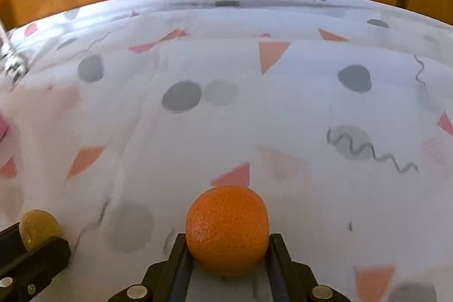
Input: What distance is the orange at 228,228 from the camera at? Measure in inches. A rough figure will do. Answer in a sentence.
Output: In this image, the depth of the orange at 228,228 is roughly 4 inches.
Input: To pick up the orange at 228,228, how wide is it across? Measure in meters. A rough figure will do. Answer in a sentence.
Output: In reality, the orange at 228,228 is 0.03 meters wide.
